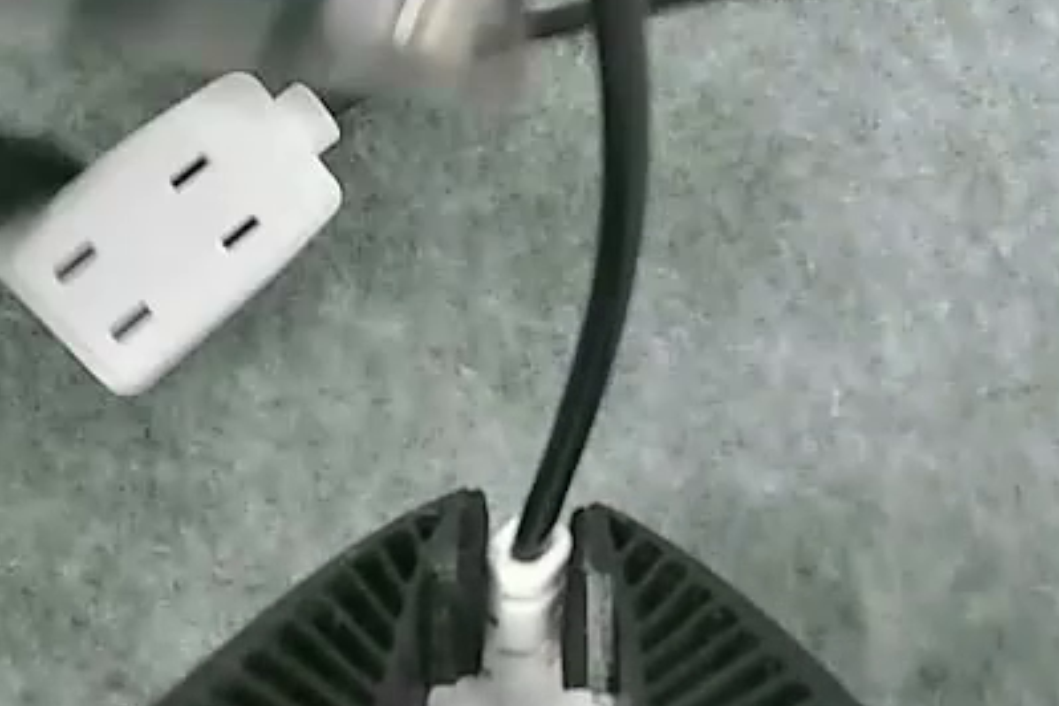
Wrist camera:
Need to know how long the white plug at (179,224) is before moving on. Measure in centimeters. 5.5
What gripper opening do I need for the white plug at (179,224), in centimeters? 3.0
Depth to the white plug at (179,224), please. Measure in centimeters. 18.7
